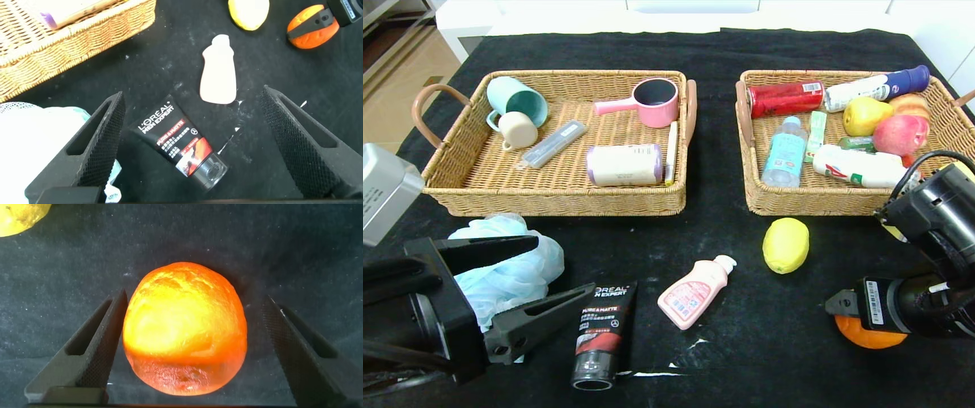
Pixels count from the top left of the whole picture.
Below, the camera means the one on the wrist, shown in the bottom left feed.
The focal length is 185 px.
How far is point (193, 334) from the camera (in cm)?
7.8
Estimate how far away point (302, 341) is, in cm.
8.4
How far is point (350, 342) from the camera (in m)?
0.16
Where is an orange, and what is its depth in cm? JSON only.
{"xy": [183, 328], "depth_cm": 7.8}
